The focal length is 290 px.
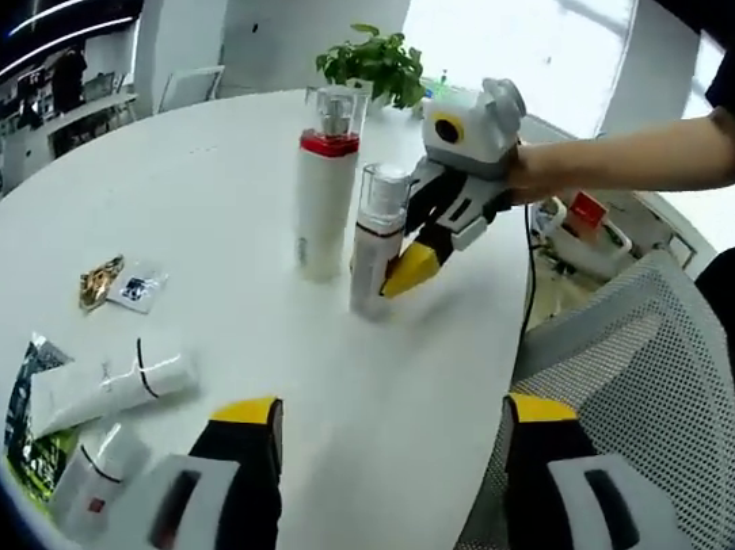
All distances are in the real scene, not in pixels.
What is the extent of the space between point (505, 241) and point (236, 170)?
0.439m

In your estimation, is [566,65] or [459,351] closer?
[459,351]

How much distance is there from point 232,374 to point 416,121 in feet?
3.545

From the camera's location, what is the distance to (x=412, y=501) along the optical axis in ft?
0.445

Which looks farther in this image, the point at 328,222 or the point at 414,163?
the point at 414,163

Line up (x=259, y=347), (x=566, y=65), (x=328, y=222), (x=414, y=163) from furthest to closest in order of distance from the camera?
(x=566, y=65)
(x=414, y=163)
(x=328, y=222)
(x=259, y=347)

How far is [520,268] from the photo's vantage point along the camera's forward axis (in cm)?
34.3

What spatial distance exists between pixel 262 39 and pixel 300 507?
3586mm

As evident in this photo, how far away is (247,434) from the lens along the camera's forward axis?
78mm

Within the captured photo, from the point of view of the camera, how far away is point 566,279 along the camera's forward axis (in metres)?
1.479

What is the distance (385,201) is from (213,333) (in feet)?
0.546

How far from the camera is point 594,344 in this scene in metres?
0.183

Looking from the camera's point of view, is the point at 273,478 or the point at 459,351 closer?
the point at 273,478

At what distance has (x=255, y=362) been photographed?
194mm

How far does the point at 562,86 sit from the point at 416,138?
184.7 centimetres

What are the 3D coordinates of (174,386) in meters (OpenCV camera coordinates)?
(-0.132, 0.075, 0.150)

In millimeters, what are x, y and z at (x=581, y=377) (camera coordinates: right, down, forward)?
(175, 88, 179)

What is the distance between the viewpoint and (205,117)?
2.176 ft

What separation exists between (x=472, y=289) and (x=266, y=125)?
0.644m

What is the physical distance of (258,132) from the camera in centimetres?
58.0

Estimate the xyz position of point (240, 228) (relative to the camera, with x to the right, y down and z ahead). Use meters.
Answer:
(-0.147, -0.053, 0.306)

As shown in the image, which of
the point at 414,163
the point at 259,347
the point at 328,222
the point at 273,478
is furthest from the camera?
the point at 414,163

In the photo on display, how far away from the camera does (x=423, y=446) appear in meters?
0.167
